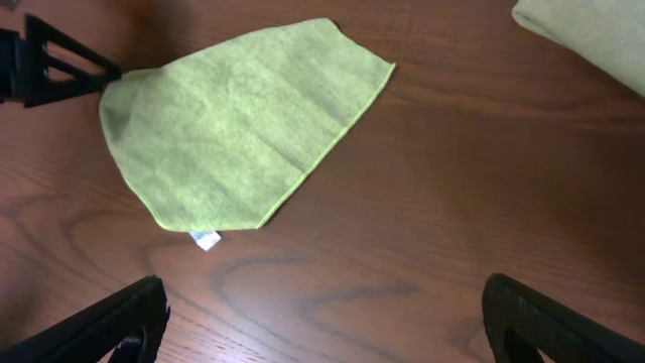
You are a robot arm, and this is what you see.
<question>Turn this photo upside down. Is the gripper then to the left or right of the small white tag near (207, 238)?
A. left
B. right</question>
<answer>A</answer>
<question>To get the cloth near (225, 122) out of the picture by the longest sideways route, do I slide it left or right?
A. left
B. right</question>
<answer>B</answer>
